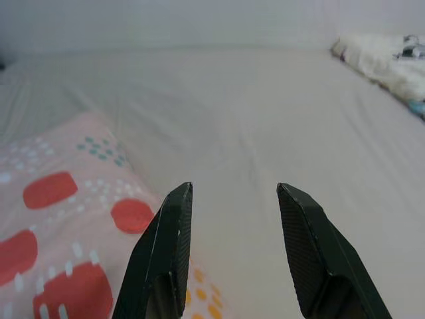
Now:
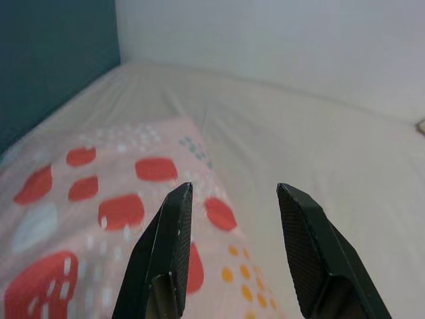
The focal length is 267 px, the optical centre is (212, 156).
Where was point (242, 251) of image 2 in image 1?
hidden
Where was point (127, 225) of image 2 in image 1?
[18, 273]
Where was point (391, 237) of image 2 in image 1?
[317, 173]
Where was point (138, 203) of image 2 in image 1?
[31, 240]
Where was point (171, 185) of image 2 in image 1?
[70, 203]
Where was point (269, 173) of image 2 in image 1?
[193, 146]
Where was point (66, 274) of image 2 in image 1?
out of view
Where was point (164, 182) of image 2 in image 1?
[61, 203]
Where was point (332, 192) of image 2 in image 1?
[257, 146]
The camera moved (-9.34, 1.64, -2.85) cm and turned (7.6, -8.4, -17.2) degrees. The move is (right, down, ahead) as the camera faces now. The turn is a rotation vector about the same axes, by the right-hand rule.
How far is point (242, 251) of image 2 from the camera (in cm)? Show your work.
Same point in image 1: hidden, so can't triangulate
Depth by eye: about 35.4 cm
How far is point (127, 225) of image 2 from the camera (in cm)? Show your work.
Same point in image 1: (18, 273)
Lens distortion: small
Without the rotation = (18, 273) rotated by (-7.6, 8.4, 17.2) degrees = (35, 247)
Disparity in x = 35 - 127 = -92 px
Pixels from centre = 35 - 212 = -177 px
Depth = (focal length * move right - pixels from centre * move ahead) / disparity = (267 * (-9.34) - (-177) * (-2.85)) / (-92) = (-2493.78 - 504.45) / (-92) = -2998.23 / (-92) = 32.6 cm
